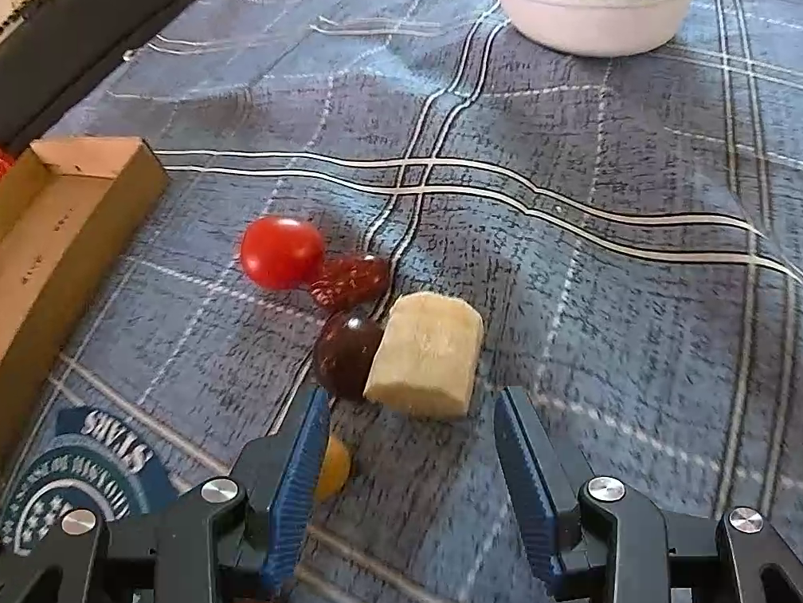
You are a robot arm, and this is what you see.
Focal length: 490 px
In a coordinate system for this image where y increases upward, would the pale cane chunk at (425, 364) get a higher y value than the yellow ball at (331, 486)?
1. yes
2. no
1. yes
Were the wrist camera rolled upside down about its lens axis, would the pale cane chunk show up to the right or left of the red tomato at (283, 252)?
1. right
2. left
2. left
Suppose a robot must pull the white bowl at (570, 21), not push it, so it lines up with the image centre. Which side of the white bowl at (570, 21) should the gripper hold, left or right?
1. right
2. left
2. left
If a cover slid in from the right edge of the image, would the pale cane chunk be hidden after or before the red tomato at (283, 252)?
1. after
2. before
2. before
